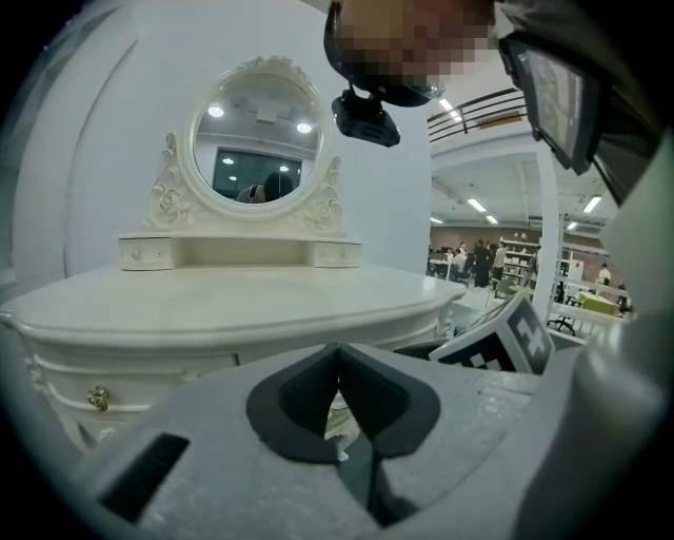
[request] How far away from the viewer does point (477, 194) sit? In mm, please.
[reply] Maybe 3193 millimeters.
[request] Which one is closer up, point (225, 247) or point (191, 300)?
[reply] Pretty sure it's point (191, 300).
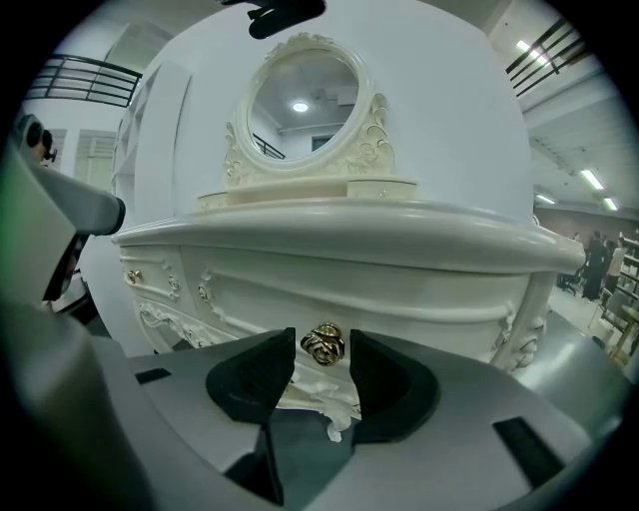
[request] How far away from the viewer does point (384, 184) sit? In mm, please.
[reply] Maybe 311 millimeters.
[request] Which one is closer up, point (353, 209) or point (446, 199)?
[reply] Pretty sure it's point (353, 209).
